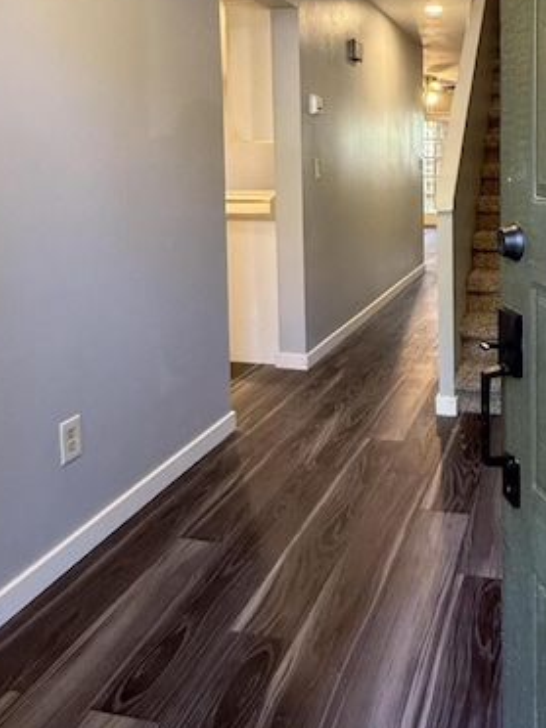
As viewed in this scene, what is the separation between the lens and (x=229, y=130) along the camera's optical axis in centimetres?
410

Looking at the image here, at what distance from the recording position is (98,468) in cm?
242

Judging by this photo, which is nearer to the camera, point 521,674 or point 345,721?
point 521,674

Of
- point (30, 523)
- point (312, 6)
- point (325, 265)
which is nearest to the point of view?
point (30, 523)

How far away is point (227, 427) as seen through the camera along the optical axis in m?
3.20

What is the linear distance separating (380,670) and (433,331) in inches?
124

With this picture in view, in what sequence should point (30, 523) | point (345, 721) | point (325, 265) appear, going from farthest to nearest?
point (325, 265) → point (30, 523) → point (345, 721)

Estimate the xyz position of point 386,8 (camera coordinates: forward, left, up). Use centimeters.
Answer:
(477, -86, 280)

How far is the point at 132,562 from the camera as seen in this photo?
2.35 meters

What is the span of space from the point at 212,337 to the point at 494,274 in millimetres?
1690

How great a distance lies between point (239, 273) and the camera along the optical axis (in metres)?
4.11

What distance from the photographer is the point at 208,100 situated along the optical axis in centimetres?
270

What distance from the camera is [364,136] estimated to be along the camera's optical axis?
15.5 ft

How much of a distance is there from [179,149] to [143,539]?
53.6 inches

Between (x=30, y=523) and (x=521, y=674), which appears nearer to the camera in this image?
(x=521, y=674)

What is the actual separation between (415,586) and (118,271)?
1349 mm

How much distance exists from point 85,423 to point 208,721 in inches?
37.6

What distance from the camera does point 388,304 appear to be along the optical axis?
217 inches

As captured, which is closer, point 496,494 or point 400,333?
point 496,494

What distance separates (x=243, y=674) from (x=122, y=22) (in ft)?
6.29

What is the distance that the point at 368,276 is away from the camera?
5.11 m

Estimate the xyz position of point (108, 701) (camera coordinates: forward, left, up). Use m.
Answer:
(1.81, 0.33, -0.71)

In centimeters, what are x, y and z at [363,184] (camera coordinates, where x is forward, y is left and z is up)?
(481, -67, 134)
